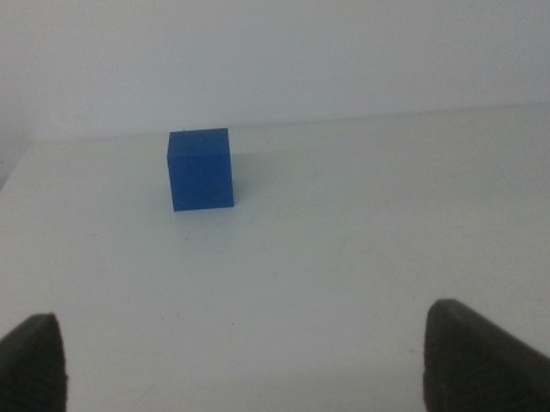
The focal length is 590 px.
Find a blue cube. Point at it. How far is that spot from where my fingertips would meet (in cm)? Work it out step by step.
Where the fingertips would meet: pixel (249, 353), depth ≈ 11.9 cm
Blue cube: pixel (201, 169), depth ≈ 47.2 cm
Forward = object depth − fingertip depth = 47.2 − 11.9 = 35.3 cm
Right of the fingertips ≈ -2.7 cm
Down from the fingertips ≈ -5.5 cm
Total distance = √(forward² + right² + down²) = √(35.3² + (-2.7)² + (-5.5)²) = 35.8 cm
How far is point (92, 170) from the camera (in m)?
0.58
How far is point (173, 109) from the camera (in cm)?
62.8
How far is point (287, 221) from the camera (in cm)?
46.9
